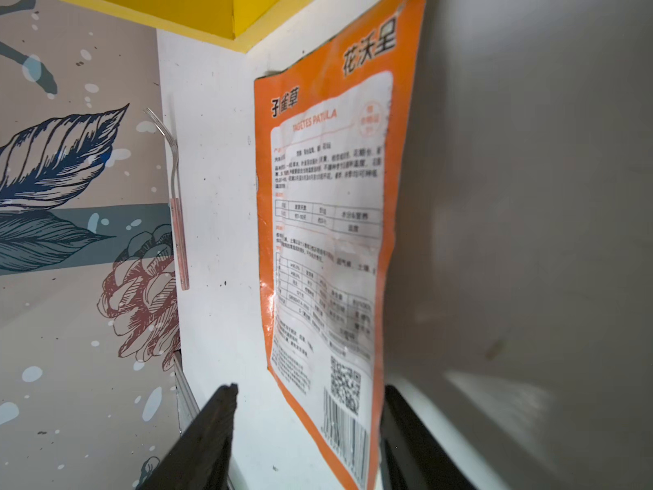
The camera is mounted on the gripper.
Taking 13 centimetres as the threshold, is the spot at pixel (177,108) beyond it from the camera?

Yes

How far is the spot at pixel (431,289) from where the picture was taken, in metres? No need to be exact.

Approx. 0.10 metres

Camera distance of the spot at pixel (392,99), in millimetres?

Approx. 84 millimetres

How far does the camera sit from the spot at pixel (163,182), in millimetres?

Approx. 441 millimetres

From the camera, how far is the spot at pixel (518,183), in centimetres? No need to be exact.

Approx. 7 centimetres

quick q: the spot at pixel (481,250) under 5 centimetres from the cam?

No

